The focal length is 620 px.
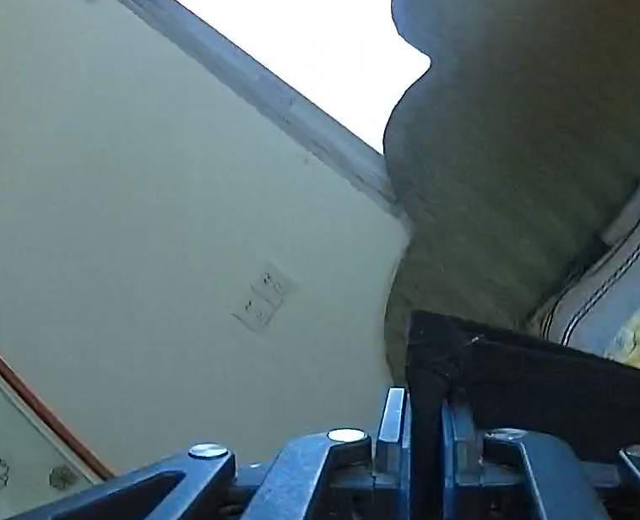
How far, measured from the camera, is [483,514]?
0.089 metres

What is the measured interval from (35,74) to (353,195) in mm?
1031

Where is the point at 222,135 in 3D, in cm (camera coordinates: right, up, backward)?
(-25.1, 31.1, -156.6)

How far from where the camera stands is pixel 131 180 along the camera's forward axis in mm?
1638

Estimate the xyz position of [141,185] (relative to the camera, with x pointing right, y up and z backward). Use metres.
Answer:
(-0.479, 0.195, -1.631)

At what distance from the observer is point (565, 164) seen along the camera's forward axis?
130.3 cm

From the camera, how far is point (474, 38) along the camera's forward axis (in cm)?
133.2

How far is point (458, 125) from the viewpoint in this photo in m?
1.360

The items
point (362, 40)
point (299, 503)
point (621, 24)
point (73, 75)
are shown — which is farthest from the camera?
point (73, 75)

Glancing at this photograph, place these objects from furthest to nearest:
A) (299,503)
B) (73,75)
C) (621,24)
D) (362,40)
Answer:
(73,75) → (362,40) → (621,24) → (299,503)

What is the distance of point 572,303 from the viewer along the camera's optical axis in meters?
1.117

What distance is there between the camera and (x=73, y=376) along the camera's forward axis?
5.711ft

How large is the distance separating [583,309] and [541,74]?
1.896ft

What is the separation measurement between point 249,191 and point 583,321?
2.886 feet

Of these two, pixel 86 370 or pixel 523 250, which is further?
pixel 86 370

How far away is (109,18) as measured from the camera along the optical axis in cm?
161.9

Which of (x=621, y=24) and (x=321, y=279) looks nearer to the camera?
(x=621, y=24)

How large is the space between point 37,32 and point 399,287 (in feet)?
4.259

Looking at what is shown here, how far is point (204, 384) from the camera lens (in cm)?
163.2

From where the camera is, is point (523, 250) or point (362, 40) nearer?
point (523, 250)

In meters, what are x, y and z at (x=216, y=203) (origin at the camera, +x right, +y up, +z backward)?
(-0.263, 0.142, -1.582)

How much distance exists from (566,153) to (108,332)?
1.277 metres
